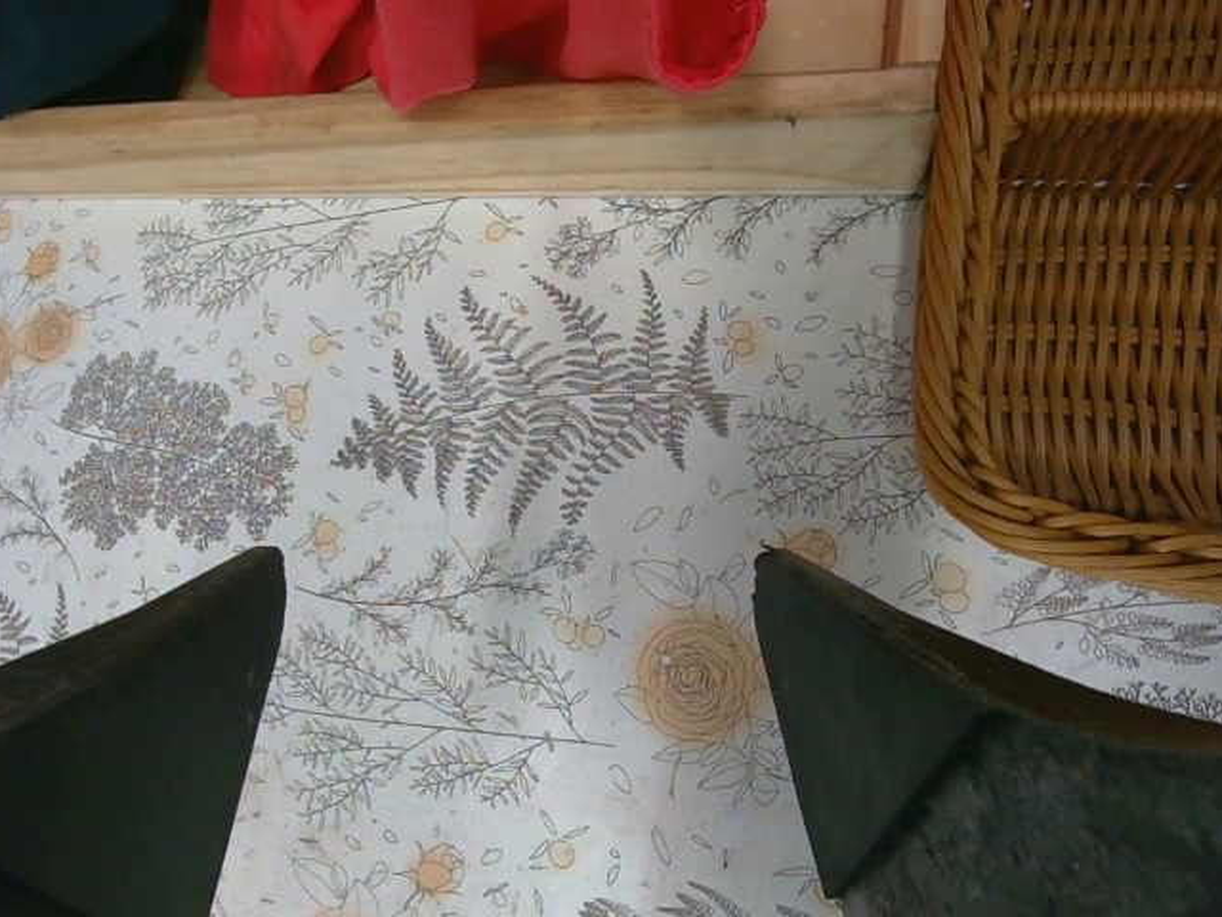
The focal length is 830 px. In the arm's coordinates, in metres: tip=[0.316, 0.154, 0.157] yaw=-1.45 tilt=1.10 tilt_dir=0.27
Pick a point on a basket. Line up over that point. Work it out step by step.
Basket: pixel (1117, 383)
Spot straight below the gripper: (643, 599)
Offset right in the picture ≈ 0.151 m
Offset up in the picture ≈ 0.064 m
Picture right, in the arm's axes = (cos(yaw), sin(yaw)) = (cos(-1.45), sin(-1.45)) = (0.121, -0.993)
Picture up, in the arm's axes = (-sin(yaw), cos(yaw)) = (0.993, 0.121)
Move = offset right · picture right + offset up · picture up = 0.151 · (0.121, -0.993) + 0.064 · (0.993, 0.121) = (0.082, -0.142) m
New position = tip + move = (0.316, 0.154) + (0.082, -0.142) = (0.398, 0.012) m
Length of the move = √(0.082² + (-0.142)²) = 0.164 m
Lined up to begin with (within 0.02 m)? 0.164 ≥ 0.02, so no
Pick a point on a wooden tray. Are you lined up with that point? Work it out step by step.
Wooden tray: pixel (335, 144)
Spot straight below the gripper: (643, 599)
Offset right in the picture ≈ -0.104 m
Offset up in the picture ≈ 0.169 m
Picture right, in the arm's axes = (cos(yaw), sin(yaw)) = (cos(-1.45), sin(-1.45)) = (0.121, -0.993)
Picture up, in the arm's axes = (-sin(yaw), cos(yaw)) = (0.993, 0.121)
Move = offset right · picture right + offset up · picture up = -0.104 · (0.121, -0.993) + 0.169 · (0.993, 0.121) = (0.155, 0.124) m
New position = tip + move = (0.316, 0.154) + (0.155, 0.124) = (0.471, 0.278) m
Length of the move = √(0.155² + 0.124²) = 0.198 m
Lined up (within 0.02 m)? 0.198 ≥ 0.02, so no
